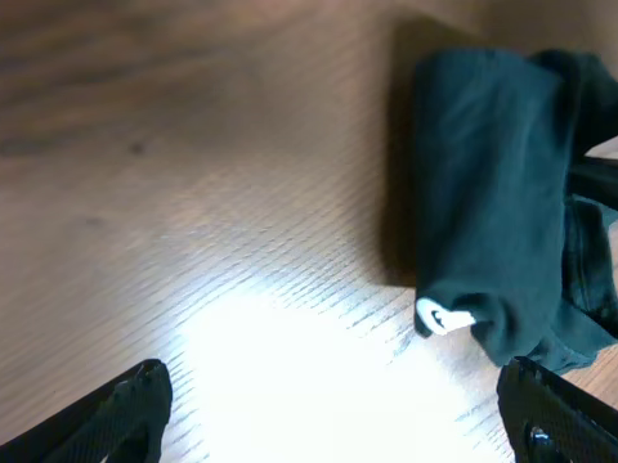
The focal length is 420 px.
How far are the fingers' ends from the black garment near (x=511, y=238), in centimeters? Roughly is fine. About 13 centimetres.
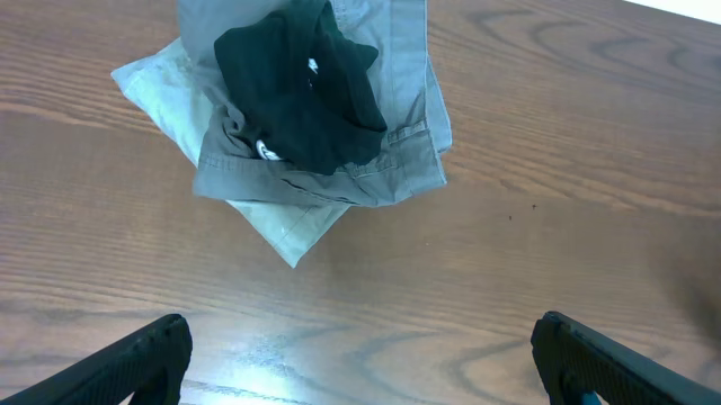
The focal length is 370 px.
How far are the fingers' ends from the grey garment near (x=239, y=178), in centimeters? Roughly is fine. About 28 centimetres.
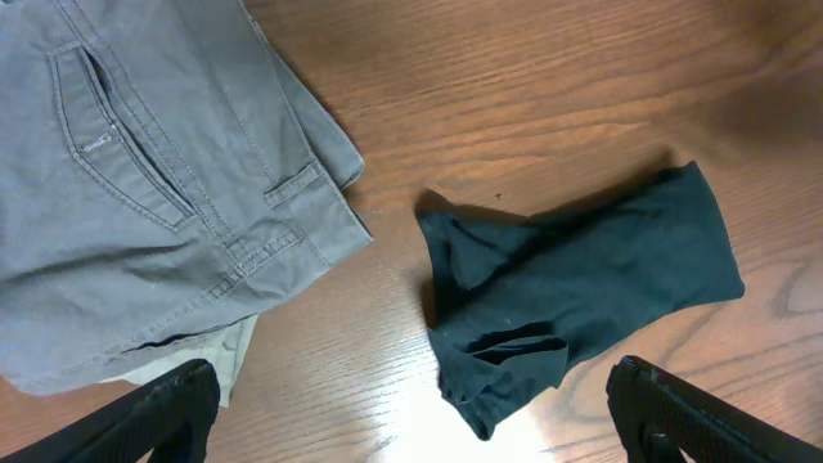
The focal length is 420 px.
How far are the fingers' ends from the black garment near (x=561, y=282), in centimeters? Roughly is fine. About 26 centimetres.
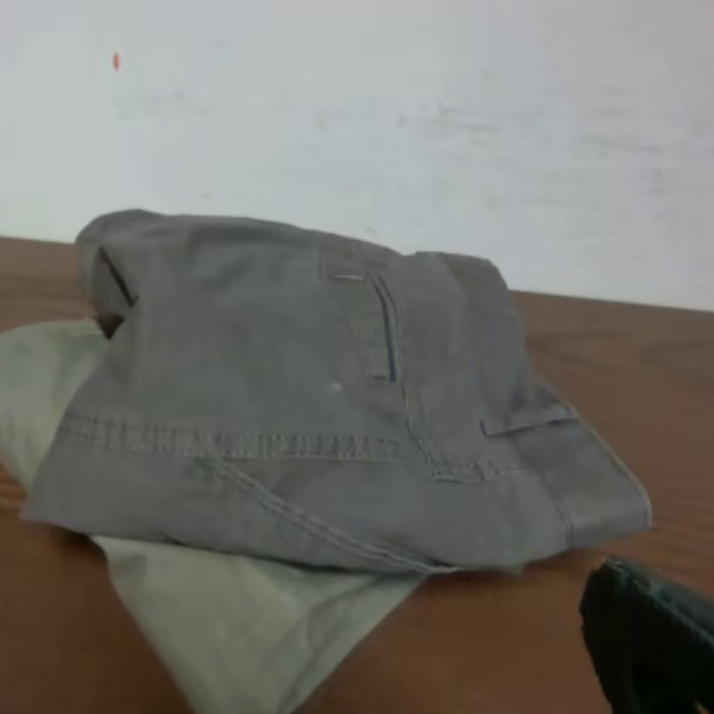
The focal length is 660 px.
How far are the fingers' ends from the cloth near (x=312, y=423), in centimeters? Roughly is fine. About 16 centimetres.
